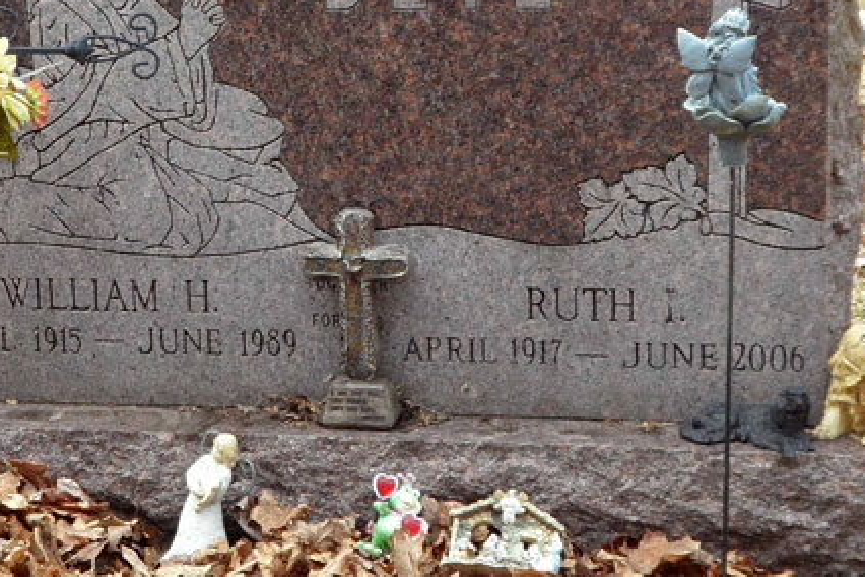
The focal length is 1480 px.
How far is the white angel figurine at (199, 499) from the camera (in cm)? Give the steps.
Edges: (227, 432), (191, 558)
Real size ≈ 34.1 cm
Size in the image = sqrt((227 - 191)^2 + (558 - 432)^2) = 131 px
Distance from the camera = focal length * real size / size in the image = 1480 * 34.1 / 131 = 385.3 cm
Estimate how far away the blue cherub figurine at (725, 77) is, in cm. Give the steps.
Edges: (684, 28), (742, 165)
Real size ≈ 33.9 cm
Size in the image = sqrt((742 - 684)^2 + (165 - 28)^2) = 149 px
Distance from the camera = focal length * real size / size in the image = 1480 * 33.9 / 149 = 336.7 cm
